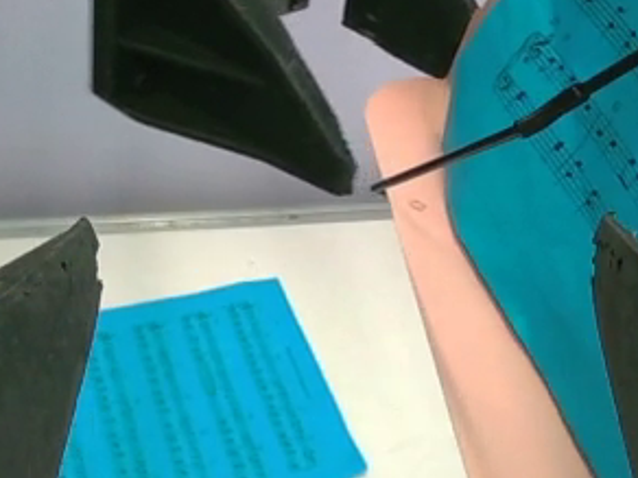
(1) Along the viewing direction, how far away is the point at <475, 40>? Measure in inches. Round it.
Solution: 12
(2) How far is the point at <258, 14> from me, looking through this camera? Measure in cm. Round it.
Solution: 23
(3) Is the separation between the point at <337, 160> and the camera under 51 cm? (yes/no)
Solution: Yes
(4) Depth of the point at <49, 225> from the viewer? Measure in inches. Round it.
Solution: 33
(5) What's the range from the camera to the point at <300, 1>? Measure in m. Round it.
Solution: 0.33
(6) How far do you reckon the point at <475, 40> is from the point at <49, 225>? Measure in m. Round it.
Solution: 0.64
